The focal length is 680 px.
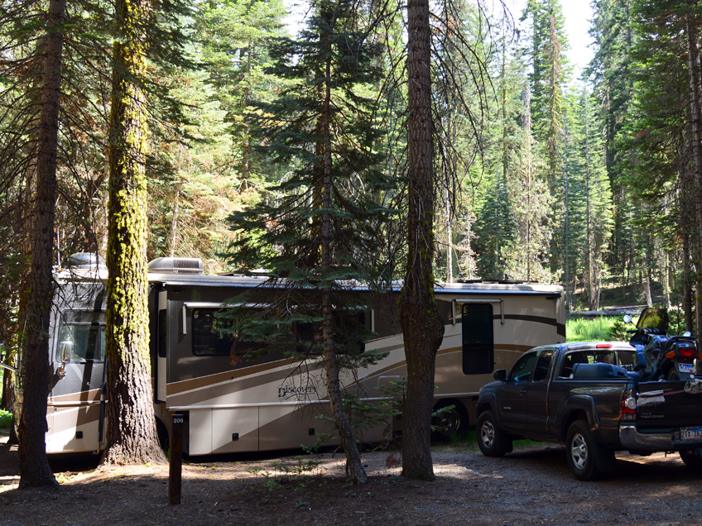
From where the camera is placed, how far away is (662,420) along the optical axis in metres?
8.36

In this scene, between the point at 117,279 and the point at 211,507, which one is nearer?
the point at 211,507

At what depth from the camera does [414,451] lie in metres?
8.33

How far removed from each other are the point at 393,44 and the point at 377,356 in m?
4.49

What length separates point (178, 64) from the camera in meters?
10.6

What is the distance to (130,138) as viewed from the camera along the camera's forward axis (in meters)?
10.6

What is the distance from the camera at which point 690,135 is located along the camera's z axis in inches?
639

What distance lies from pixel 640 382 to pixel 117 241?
25.1 feet

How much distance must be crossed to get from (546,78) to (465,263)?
25.2 m

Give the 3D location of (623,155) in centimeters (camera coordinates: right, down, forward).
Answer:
(1084, -430, 2652)

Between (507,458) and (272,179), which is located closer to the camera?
(507,458)

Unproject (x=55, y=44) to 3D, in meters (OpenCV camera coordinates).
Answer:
(-3.98, -2.95, 9.20)

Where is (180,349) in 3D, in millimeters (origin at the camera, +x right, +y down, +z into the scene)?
(-2763, 1394, 11203)

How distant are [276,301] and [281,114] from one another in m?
2.21

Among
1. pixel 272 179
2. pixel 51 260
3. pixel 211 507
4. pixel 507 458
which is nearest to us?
pixel 211 507

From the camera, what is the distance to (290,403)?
38.9ft

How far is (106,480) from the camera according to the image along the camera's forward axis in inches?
377

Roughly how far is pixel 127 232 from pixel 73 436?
3281 millimetres

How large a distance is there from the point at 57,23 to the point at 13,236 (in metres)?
4.22

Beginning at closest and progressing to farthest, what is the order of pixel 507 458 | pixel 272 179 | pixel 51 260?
pixel 51 260
pixel 507 458
pixel 272 179

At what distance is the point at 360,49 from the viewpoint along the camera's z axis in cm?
821

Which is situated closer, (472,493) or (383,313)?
(472,493)

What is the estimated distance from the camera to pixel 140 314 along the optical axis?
1051cm
